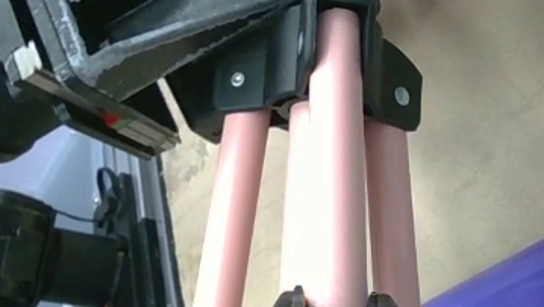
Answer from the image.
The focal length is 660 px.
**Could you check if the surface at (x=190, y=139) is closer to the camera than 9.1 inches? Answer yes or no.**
No

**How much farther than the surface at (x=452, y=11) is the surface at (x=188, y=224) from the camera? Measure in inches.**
Around 7.7 inches

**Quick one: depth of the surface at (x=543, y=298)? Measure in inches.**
Around 8.8 inches

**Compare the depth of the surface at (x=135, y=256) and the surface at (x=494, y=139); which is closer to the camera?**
The surface at (x=494, y=139)

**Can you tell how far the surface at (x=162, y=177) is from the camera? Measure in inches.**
Around 24.1 inches

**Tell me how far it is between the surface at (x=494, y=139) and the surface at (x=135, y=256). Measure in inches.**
Around 14.5 inches

